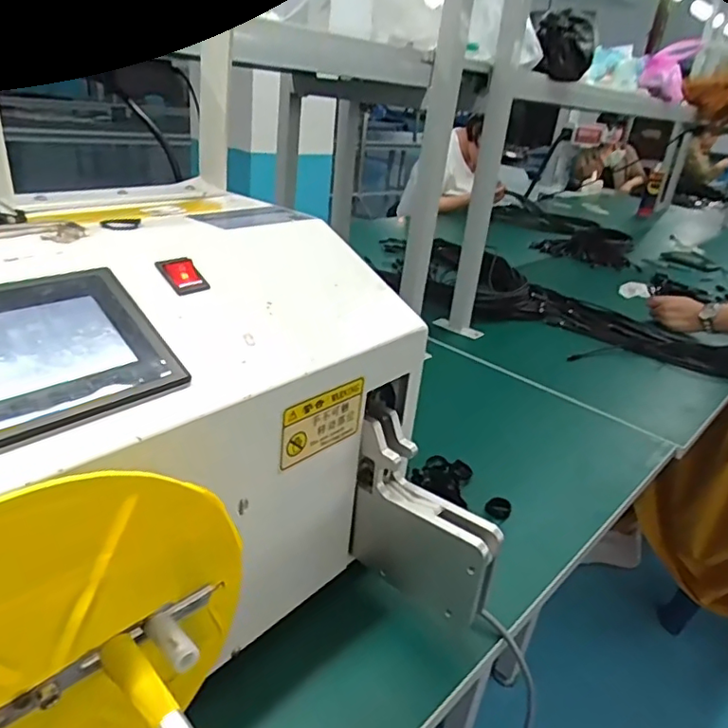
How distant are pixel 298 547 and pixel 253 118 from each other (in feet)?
6.932

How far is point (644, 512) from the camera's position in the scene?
1.275 metres

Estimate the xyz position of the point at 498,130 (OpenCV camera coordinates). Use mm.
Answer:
(213, -371, 900)

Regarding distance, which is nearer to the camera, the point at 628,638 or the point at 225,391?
the point at 225,391

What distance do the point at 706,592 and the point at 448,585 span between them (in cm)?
111.0

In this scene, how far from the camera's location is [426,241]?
0.873 m

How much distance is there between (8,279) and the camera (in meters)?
0.317

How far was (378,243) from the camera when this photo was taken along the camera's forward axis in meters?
1.538

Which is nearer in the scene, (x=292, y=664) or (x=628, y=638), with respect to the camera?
(x=292, y=664)

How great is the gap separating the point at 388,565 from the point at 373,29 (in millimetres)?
816

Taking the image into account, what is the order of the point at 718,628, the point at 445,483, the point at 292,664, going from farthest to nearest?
the point at 718,628 > the point at 445,483 > the point at 292,664

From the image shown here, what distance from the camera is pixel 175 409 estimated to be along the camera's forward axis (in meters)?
0.307

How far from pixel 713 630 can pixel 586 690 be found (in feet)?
0.983

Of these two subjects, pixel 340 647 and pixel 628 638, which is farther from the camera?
pixel 628 638

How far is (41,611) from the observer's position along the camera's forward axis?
0.223m

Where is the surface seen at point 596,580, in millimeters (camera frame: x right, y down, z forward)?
(541, 504, 1318)

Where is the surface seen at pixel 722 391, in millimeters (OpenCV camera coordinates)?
(597, 47, 948)

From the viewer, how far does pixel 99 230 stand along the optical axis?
1.307 feet

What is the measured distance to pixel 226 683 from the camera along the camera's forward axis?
47.6 centimetres

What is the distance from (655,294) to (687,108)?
0.969 meters

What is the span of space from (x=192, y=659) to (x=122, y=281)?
0.222 metres

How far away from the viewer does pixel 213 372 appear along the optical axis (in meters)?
0.338

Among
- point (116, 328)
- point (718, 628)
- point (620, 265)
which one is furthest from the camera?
point (620, 265)
